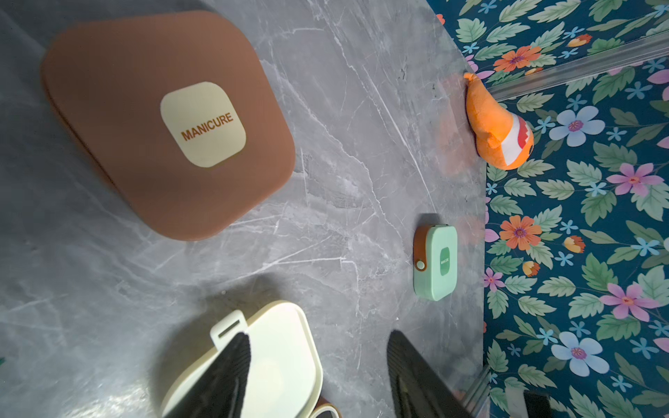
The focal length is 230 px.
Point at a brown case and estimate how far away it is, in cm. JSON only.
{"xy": [115, 64], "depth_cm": 10.7}
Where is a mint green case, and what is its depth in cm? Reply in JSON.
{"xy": [435, 282], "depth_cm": 35.0}
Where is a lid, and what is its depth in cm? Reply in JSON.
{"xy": [284, 385], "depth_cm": 19.2}
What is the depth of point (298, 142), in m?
0.211
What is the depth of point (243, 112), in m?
0.148
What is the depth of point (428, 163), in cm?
39.4
